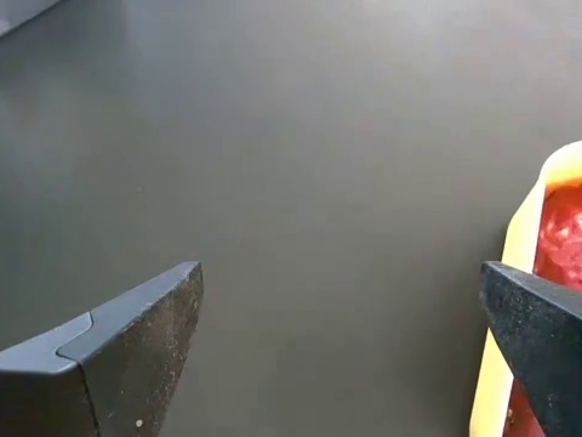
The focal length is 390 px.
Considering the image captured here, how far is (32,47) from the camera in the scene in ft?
1.313

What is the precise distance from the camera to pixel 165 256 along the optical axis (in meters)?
0.315

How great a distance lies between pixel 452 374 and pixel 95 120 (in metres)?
0.359

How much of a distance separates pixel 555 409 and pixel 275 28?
1.188ft

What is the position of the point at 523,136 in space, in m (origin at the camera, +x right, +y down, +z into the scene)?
(0.182, -0.064, 0.297)

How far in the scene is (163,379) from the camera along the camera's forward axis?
0.087m

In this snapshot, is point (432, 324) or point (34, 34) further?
point (34, 34)

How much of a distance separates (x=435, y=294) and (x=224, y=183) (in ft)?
0.603

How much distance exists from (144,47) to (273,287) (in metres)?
0.259

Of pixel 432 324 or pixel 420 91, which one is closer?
pixel 432 324

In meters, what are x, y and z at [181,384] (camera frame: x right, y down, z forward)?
(-0.078, 0.118, 0.286)

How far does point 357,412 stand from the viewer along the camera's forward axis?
0.262m

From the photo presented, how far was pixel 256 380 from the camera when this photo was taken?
27.8 cm

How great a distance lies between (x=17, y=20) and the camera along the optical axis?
39.4 cm

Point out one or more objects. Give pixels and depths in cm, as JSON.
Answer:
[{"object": "pale orange-tan basket", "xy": [521, 238], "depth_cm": 21.7}]

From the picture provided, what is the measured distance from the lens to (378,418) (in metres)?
0.259

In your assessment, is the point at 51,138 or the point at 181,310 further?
the point at 51,138

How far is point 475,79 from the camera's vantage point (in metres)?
0.316
